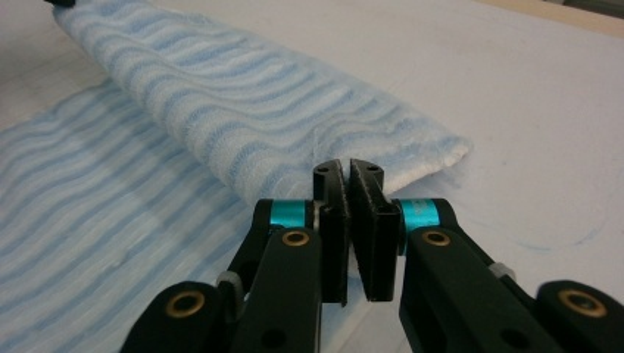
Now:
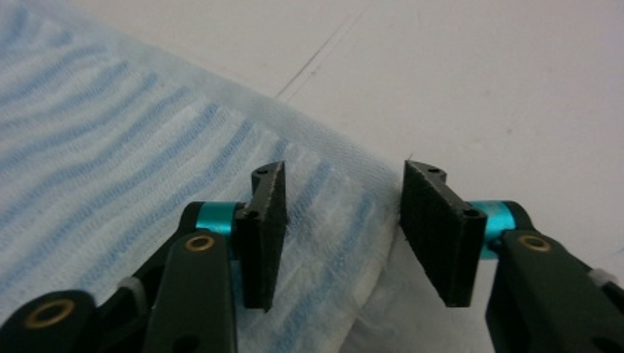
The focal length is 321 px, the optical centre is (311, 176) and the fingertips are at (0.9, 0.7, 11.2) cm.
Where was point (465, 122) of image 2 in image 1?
[473, 155]
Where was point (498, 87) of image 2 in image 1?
[498, 134]
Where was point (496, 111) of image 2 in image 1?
[496, 149]
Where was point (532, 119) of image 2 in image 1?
[521, 157]
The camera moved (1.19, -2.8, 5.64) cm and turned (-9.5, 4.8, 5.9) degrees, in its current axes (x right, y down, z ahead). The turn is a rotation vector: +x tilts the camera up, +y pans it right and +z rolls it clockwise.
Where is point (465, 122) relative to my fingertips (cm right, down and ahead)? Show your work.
Match in image 1: (473, 155)
Lens distortion: small
With the camera's turn undone = (473, 155) rotated by (9.5, -4.8, -5.9) degrees = (439, 87)
Parallax in y = 87 - 122 = -35 px
Pixels from centre = 87 - 176 = -89 px
Depth = (focal length × move down - pixels from centre × move ahead) / parallax = (321 × (-2.8) - (-89) × 5.64) / (-35) = (-898.8 - (-501.96)) / (-35) = -396.84 / (-35) = 11.3 cm
Right of the camera = (x - centre x) × depth / focal length = (465 - 311) × 11.3 / 321 = 5.4 cm
Down from the camera = (y - centre y) × depth / focal length = (122 - 176) × 11.3 / 321 = -1.9 cm
Offset = (right, down, depth) - fingertips = (5.4, -1.9, 11.3) - (0.9, 0.7, 11.2) = (4.5, -2.6, 0.1) cm
Between the fingers? no
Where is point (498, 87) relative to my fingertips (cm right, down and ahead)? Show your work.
Match in image 1: (498, 134)
Lens distortion: small
With the camera's turn undone = (498, 134) rotated by (9.5, -4.8, -5.9) degrees = (462, 63)
Parallax in x = 462 - 498 = -36 px
Pixels from centre = 462 - 311 = 151 px
Depth = (focal length × move right - pixels from centre × move ahead) / parallax = (321 × 1.19 - 151 × 5.64) / (-36) = (381.99 - 851.64) / (-36) = -469.65 / (-36) = 13.0 cm
Right of the camera = (x - centre x) × depth / focal length = (498 - 311) × 13.0 / 321 = 7.6 cm
Down from the camera = (y - centre y) × depth / focal length = (87 - 176) × 13.0 / 321 = -3.6 cm
Offset = (right, down, depth) - fingertips = (7.6, -3.6, 13.0) - (0.9, 0.7, 11.2) = (6.7, -4.3, 1.8) cm
Between the fingers? no
